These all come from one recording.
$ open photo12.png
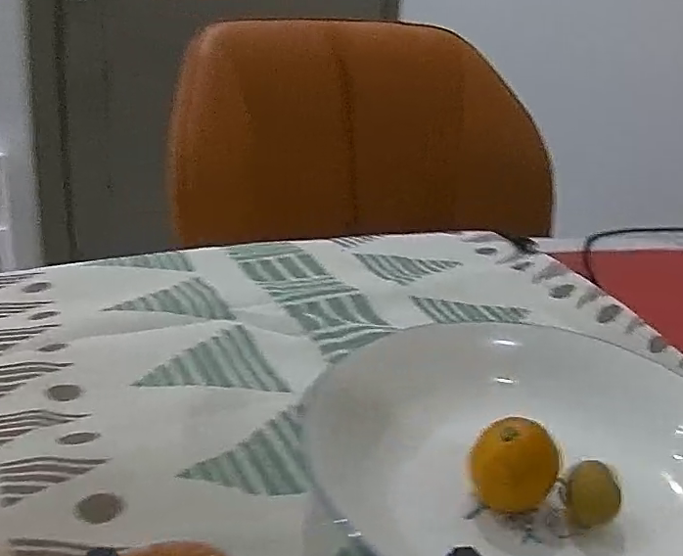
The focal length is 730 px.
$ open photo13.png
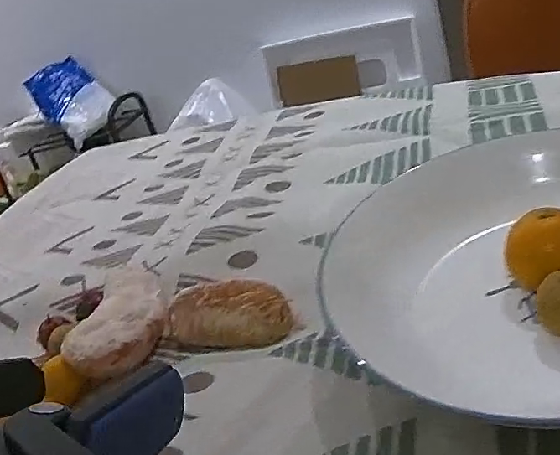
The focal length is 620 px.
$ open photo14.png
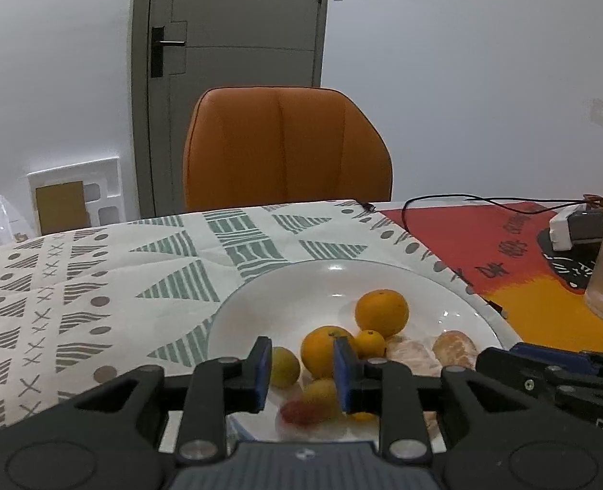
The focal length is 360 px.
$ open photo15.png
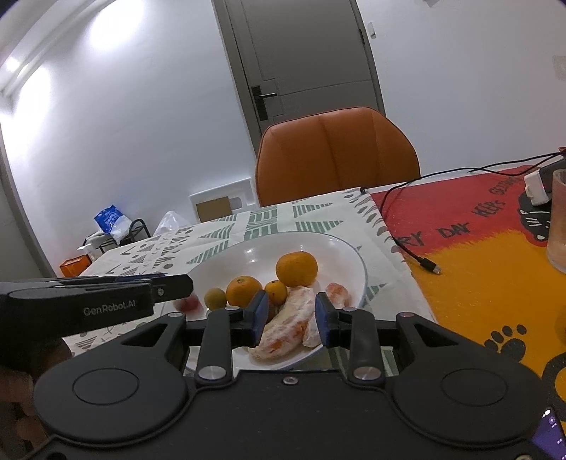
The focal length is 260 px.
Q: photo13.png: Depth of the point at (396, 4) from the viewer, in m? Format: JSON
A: {"estimate_m": 1.66}
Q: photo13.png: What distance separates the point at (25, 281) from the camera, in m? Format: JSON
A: {"estimate_m": 0.43}
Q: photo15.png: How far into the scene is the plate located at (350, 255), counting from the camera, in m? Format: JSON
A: {"estimate_m": 0.26}
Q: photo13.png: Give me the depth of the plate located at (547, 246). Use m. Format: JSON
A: {"estimate_m": 0.25}
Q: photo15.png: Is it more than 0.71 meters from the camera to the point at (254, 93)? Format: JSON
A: {"estimate": true}
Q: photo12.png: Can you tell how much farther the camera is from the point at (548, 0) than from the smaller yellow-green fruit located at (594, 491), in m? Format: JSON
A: {"estimate_m": 0.99}
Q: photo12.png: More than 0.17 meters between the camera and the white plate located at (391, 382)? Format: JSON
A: {"estimate": true}
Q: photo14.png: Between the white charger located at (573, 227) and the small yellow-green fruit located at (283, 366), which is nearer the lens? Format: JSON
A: {"estimate": "small yellow-green fruit"}
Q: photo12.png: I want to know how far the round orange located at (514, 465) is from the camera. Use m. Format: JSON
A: {"estimate_m": 0.28}
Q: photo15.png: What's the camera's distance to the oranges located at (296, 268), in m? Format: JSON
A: {"estimate_m": 0.26}
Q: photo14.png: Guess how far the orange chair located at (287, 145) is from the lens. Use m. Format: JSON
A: {"estimate_m": 0.77}
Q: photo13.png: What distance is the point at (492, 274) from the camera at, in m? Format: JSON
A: {"estimate_m": 0.28}
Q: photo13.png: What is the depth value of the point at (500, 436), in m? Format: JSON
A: {"estimate_m": 0.21}
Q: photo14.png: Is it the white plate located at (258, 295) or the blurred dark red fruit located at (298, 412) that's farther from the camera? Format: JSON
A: {"estimate": "white plate"}
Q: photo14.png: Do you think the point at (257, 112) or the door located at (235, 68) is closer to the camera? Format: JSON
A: {"estimate": "point at (257, 112)"}
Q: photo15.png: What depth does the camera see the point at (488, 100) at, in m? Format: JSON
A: {"estimate_m": 0.57}
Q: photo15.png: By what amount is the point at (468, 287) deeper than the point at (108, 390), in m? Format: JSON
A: {"estimate_m": 0.18}
